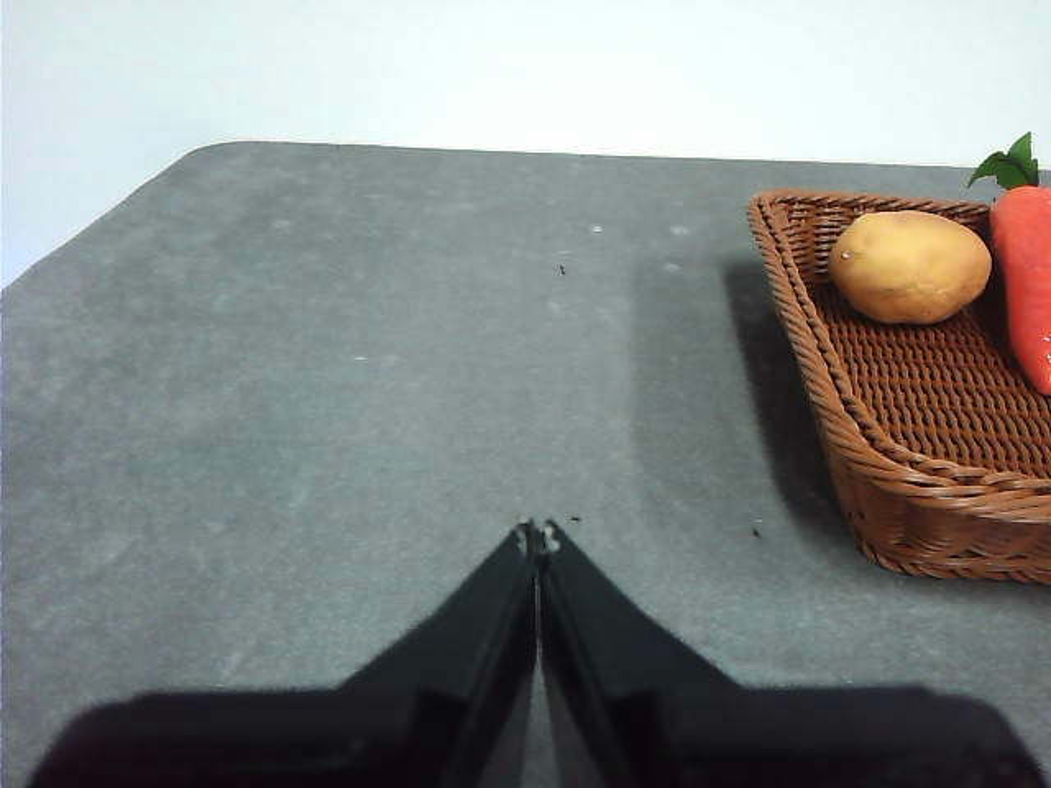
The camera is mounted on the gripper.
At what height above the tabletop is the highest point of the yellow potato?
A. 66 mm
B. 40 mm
A
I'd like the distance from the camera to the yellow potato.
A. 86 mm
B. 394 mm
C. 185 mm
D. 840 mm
B
